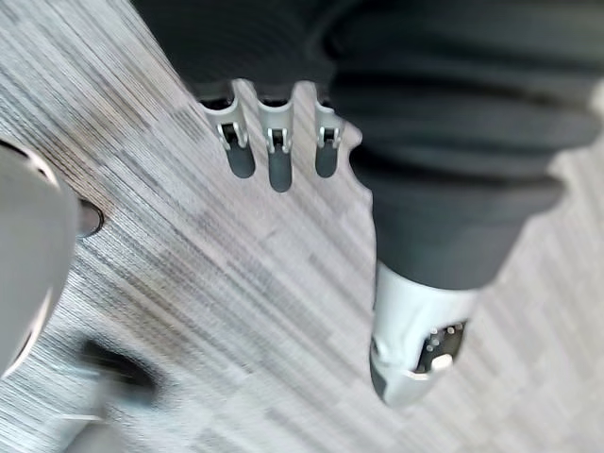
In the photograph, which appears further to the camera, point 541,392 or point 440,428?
point 541,392

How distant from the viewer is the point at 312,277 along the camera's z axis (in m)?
0.648

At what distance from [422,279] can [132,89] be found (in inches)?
23.67

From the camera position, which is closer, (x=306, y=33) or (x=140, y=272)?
(x=306, y=33)

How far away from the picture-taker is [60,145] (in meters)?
0.458

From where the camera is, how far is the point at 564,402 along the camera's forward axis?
1.240m

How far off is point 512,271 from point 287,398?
0.892 meters

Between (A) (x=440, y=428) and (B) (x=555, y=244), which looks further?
(B) (x=555, y=244)

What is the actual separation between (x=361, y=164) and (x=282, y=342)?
630mm

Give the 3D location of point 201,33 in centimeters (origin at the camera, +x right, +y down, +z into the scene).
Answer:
(-2.4, -4.5, 6.4)

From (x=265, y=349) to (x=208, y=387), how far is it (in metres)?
0.133

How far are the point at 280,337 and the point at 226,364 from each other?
0.122 m

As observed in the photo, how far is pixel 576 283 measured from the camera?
125.1 cm

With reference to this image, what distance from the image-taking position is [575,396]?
1.286 metres

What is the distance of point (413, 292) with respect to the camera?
66 mm

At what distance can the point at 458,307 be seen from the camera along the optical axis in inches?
2.59

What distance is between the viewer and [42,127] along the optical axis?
0.448 m

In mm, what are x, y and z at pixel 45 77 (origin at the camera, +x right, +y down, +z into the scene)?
(-417, -245, 446)

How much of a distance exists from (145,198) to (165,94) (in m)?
0.190

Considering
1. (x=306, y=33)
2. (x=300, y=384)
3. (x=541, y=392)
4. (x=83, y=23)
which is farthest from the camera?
(x=541, y=392)

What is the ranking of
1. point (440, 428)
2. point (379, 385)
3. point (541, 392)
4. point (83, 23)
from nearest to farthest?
point (379, 385) < point (83, 23) < point (440, 428) < point (541, 392)

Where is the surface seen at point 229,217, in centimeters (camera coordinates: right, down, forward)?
(-16.1, -3.2, 57.3)

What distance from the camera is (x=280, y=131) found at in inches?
5.62
